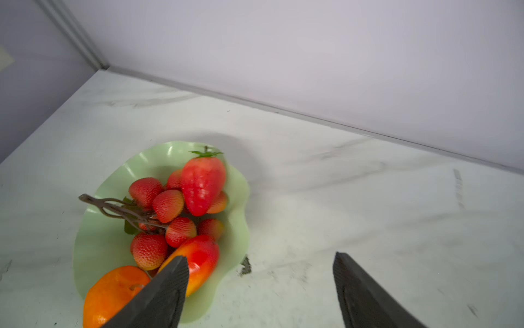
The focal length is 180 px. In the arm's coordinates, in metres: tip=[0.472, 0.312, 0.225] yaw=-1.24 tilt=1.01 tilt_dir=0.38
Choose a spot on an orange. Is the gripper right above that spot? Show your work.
Orange: at (121, 284)
Spot straight below the gripper: (266, 273)
Offset right in the image ≈ -0.147 m
Offset up in the image ≈ -0.011 m
Image right, in the arm's axes = (cos(yaw), sin(yaw)) = (cos(-1.24), sin(-1.24)) = (0.325, -0.946)
Image up, in the arm's axes = (-sin(yaw), cos(yaw)) = (0.946, 0.325)
Move = offset right × image right + offset up × image up = -0.147 × (0.325, -0.946) + (-0.011) × (0.946, 0.325) = (-0.058, 0.135) m
Goal = tip + move = (0.472, 0.312) + (-0.058, 0.135) = (0.414, 0.447) m
Distance to move = √((-0.058)² + 0.135²) = 0.147 m
Lined up (within 0.02 m)? 0.147 ≥ 0.02, so no
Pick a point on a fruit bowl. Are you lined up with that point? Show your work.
Fruit bowl: at (101, 252)
Spot straight below the gripper: (266, 273)
Offset right in the image ≈ -0.215 m
Offset up in the image ≈ 0.022 m
Image right, in the arm's axes = (cos(yaw), sin(yaw)) = (cos(-1.24), sin(-1.24)) = (0.325, -0.946)
Image up, in the arm's axes = (-sin(yaw), cos(yaw)) = (0.946, 0.325)
Move = offset right × image right + offset up × image up = -0.215 × (0.325, -0.946) + 0.022 × (0.946, 0.325) = (-0.049, 0.211) m
Goal = tip + move = (0.472, 0.312) + (-0.049, 0.211) = (0.423, 0.523) m
Distance to move = √((-0.049)² + 0.211²) = 0.217 m
Lined up (within 0.02 m)? 0.217 ≥ 0.02, so no
